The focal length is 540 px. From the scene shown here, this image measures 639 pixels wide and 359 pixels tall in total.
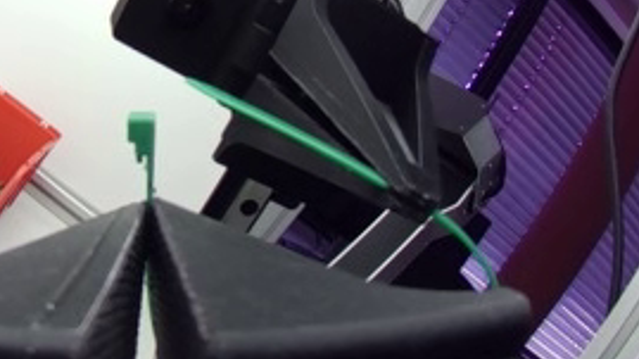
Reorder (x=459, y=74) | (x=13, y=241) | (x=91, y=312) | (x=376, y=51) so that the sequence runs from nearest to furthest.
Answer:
(x=91, y=312)
(x=376, y=51)
(x=13, y=241)
(x=459, y=74)

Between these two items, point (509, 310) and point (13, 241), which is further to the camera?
point (13, 241)

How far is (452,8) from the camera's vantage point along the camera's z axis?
262.3cm

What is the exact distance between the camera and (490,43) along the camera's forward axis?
8.880ft

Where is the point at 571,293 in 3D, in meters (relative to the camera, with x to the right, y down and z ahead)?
(1.507, 0.709, 2.880)

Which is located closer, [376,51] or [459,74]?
[376,51]

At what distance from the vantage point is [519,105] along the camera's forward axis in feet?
9.02

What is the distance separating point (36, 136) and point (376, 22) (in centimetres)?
61.7

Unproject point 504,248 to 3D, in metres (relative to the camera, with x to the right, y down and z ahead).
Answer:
(1.043, 0.407, 2.871)

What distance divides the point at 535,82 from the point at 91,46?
2.54m

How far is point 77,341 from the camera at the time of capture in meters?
0.04

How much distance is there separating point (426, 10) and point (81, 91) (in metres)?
0.56

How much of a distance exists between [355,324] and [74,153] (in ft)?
2.73

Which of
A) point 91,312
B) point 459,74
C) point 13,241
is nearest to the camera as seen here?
point 91,312

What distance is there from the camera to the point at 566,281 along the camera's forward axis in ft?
7.54

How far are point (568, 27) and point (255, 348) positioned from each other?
316.6cm

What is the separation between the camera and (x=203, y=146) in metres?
0.82

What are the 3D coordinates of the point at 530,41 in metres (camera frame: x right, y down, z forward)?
(1.180, -0.659, 2.708)

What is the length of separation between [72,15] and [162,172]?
287 mm

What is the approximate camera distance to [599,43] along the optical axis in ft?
9.15

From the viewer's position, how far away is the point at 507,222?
2.85 metres

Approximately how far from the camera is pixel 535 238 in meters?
2.42
